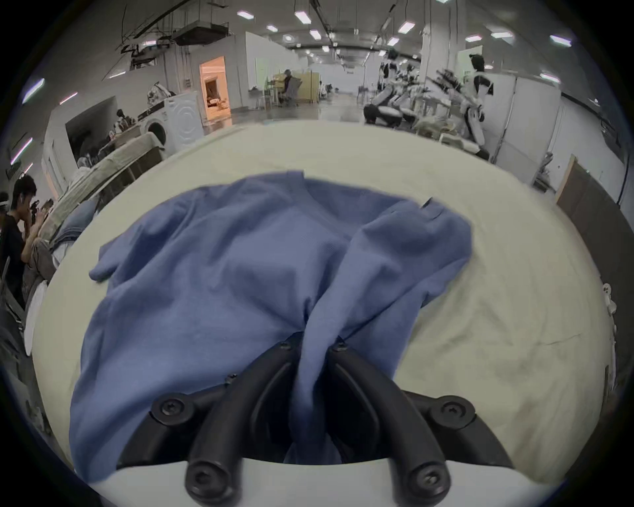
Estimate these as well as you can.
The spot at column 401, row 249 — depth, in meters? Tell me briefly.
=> The distance from the camera to the spot at column 401, row 249 is 0.168 meters.
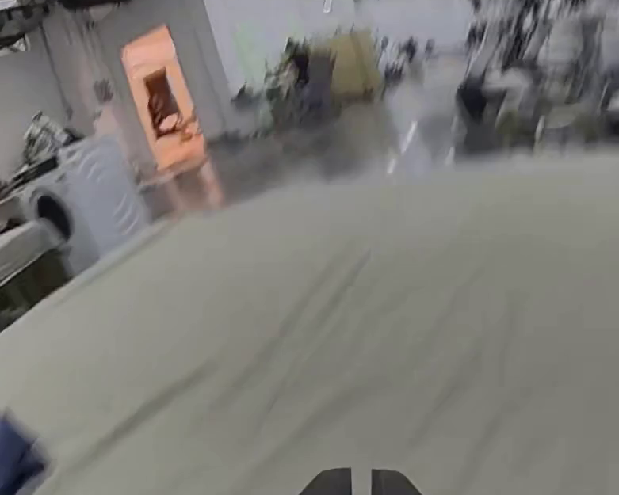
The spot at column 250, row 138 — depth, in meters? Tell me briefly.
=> The distance from the camera to the spot at column 250, row 138 is 7.455 meters.
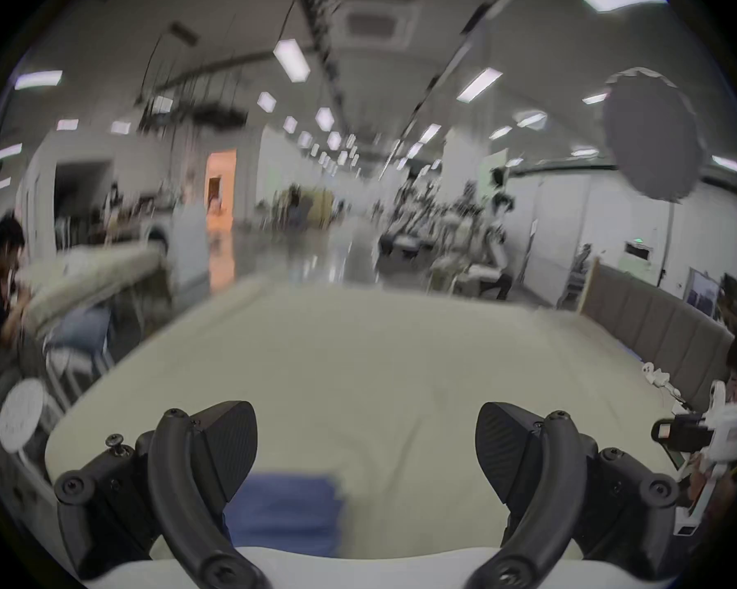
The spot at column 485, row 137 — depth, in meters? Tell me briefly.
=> The distance from the camera to the spot at column 485, row 137 is 4.821 meters.
